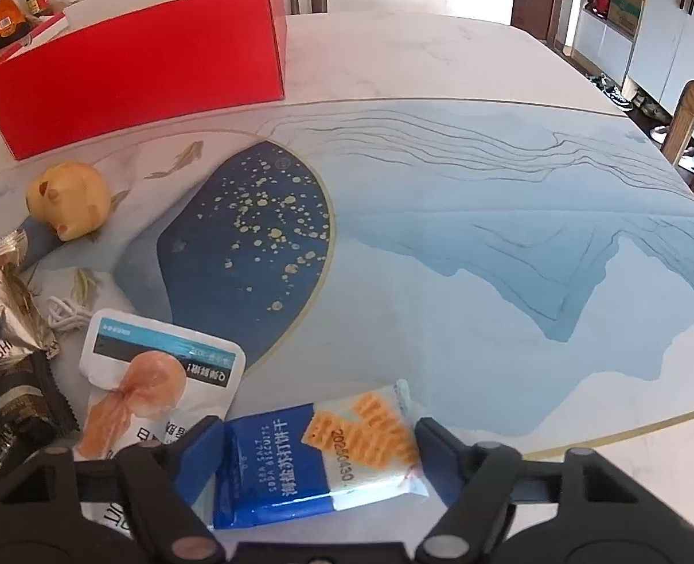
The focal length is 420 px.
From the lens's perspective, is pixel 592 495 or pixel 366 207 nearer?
pixel 592 495

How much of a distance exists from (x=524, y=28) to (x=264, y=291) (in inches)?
124.81

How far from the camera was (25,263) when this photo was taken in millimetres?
232

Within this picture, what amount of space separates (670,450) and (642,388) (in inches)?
1.38

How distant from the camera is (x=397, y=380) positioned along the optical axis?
0.574ft

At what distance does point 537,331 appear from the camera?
7.55 inches

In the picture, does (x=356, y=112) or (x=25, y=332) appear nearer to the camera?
(x=25, y=332)

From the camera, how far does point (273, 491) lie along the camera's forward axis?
0.12 metres

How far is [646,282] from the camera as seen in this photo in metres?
0.21

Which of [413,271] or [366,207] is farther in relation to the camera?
[366,207]

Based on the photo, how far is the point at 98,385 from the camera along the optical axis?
0.16 metres

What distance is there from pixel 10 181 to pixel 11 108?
71mm

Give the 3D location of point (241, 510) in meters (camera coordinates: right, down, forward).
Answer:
(-0.031, 0.068, 0.112)

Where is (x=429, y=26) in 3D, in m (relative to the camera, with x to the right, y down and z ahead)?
(0.110, -0.333, 0.475)

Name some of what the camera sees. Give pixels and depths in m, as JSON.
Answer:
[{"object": "table mat", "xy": [502, 255], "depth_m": 0.223}, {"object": "white shrimp snack pouch", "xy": [159, 374], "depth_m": 0.162}, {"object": "dark wrapper", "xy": [8, 426], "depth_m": 0.131}]

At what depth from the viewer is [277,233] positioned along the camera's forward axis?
0.771 ft

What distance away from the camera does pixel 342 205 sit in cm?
24.8

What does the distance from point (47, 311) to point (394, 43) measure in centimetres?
42.7
